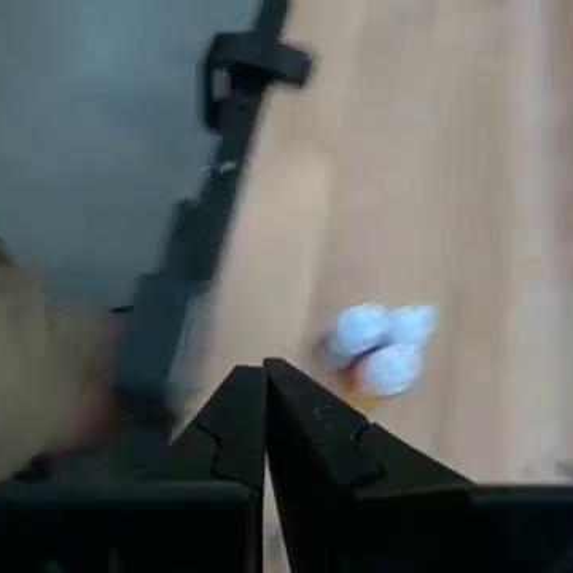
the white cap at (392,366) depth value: 19.2 centimeters
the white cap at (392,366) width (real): 2.4 centimeters
